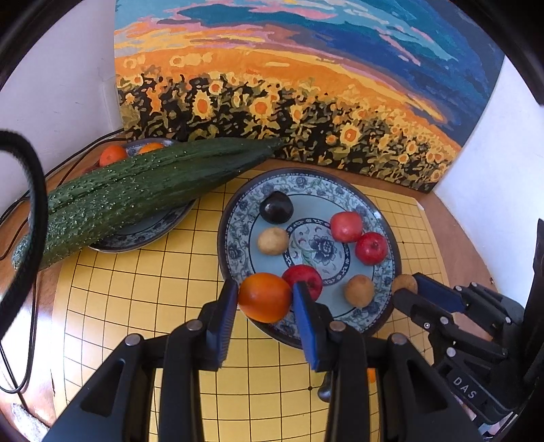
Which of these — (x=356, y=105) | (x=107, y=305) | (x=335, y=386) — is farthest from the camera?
(x=356, y=105)

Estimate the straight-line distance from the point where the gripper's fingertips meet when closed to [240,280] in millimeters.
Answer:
24

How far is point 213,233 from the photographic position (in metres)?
0.18

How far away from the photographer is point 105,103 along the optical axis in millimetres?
178

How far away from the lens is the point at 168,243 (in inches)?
6.50

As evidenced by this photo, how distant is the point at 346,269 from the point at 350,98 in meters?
0.18

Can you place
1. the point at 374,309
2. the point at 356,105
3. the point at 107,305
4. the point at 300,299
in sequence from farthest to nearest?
the point at 356,105
the point at 374,309
the point at 107,305
the point at 300,299

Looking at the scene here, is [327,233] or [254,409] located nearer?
[254,409]

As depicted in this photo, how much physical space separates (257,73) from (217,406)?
284 millimetres

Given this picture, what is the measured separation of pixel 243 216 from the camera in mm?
179

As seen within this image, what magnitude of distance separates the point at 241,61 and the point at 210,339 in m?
0.22

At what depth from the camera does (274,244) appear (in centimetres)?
15.7

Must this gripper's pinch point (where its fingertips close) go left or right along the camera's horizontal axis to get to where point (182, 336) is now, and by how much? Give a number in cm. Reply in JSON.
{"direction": "left", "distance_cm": 3.2}

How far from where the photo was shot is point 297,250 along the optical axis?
178 mm

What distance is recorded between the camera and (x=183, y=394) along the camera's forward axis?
0.04m

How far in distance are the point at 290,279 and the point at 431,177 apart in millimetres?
320

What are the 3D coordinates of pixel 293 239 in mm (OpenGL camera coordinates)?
(27, -7, -182)

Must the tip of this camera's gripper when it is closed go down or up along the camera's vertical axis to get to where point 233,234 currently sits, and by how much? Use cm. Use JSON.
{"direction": "up", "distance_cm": 3.3}

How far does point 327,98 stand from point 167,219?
19.9 centimetres

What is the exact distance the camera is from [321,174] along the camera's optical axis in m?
0.21

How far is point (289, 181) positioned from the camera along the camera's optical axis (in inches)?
8.20

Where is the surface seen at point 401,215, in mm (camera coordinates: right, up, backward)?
(188, 23, -238)

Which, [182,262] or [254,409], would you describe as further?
[182,262]

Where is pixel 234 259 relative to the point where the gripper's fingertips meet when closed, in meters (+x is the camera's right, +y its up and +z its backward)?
(-0.021, 0.014, -0.026)

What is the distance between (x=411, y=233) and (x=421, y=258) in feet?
0.12

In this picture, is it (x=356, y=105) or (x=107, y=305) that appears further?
(x=356, y=105)

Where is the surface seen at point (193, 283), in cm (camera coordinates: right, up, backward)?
(-5.4, -4.0, -15.3)
